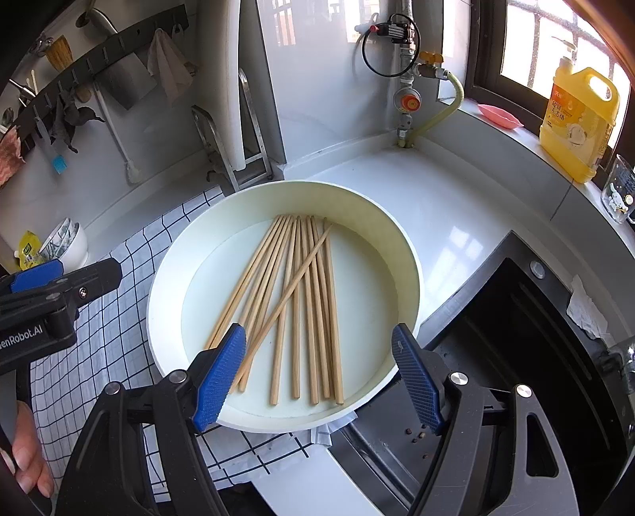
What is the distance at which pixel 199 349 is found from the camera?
24.3 cm

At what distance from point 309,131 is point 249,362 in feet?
1.227

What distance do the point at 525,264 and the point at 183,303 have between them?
0.515m

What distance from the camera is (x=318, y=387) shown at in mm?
213

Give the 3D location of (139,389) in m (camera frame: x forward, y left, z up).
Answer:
(0.066, 0.068, -0.045)

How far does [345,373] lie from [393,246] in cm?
14.6

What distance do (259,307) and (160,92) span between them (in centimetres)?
51.7

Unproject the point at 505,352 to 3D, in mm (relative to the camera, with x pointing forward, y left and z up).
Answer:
(377, -387, -169)

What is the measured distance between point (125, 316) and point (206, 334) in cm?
19.2

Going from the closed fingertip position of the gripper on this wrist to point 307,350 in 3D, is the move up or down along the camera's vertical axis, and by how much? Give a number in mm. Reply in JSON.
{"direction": "down", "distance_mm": 43}

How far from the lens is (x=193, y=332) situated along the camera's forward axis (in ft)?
0.839

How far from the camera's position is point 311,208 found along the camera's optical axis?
1.075ft

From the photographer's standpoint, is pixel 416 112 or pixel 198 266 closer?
pixel 198 266

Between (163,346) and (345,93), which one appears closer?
(163,346)

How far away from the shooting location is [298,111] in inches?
13.38

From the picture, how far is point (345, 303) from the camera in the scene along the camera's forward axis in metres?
0.265

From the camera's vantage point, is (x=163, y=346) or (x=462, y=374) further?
(x=163, y=346)

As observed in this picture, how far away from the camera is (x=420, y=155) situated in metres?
0.469

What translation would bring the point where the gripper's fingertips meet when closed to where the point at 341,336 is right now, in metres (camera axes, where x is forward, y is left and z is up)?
(0.115, -0.022, -0.030)

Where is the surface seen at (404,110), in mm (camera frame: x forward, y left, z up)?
(386, -169, 316)

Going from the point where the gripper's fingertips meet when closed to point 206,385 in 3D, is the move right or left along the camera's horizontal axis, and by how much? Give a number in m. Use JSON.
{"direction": "left", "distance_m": 0.040}

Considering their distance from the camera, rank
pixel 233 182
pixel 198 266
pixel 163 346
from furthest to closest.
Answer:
pixel 233 182 > pixel 198 266 > pixel 163 346

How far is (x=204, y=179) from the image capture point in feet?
1.599

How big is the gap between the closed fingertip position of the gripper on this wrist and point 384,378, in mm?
73

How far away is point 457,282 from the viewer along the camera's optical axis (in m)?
0.292

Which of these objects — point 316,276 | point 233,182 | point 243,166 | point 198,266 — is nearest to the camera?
point 316,276

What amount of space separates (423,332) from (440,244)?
0.465ft
